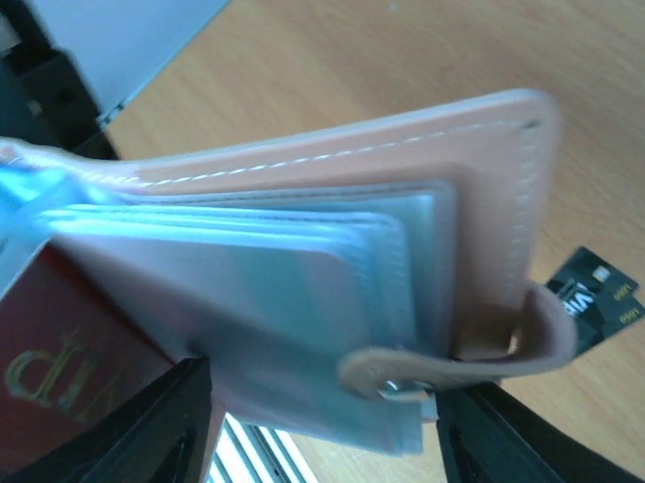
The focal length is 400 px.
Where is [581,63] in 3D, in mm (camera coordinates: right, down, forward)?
(255, -171, 383)

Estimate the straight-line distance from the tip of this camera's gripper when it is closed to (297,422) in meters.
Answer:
0.03

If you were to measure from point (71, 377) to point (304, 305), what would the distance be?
0.158 ft

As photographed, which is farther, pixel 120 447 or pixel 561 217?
pixel 561 217

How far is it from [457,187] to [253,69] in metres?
0.52

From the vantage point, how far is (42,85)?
134 mm

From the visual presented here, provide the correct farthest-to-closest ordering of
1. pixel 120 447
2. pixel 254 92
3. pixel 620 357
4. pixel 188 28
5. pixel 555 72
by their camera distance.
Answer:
pixel 188 28
pixel 254 92
pixel 555 72
pixel 620 357
pixel 120 447

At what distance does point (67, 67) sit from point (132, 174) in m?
0.11

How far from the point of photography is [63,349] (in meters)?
0.07

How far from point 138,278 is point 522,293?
71 millimetres

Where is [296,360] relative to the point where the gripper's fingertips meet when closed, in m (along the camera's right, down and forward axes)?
(-0.006, -0.007, -0.009)

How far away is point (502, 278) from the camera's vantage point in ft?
0.23

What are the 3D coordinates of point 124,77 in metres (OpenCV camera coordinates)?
(-0.307, -0.253, 0.618)

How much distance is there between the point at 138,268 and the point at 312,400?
2.22 inches

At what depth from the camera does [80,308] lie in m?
0.08

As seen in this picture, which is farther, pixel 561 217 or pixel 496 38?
pixel 496 38

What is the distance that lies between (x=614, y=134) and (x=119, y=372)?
0.44m

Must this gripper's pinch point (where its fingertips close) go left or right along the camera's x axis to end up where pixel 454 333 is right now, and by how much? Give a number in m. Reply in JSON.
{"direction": "right", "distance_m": 0.027}

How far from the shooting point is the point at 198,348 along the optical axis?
0.10 m

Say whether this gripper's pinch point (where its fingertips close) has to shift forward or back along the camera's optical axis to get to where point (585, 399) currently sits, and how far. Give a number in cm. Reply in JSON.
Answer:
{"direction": "forward", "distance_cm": 23.0}

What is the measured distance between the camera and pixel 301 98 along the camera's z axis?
0.48m

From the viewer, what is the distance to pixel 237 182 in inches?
2.38

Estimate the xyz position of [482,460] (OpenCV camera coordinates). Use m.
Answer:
(0.030, 0.042, 0.074)

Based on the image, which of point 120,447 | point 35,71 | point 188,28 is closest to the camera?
point 120,447

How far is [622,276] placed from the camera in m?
0.34

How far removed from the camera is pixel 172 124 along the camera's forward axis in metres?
0.54

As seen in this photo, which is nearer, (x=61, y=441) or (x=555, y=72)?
(x=61, y=441)
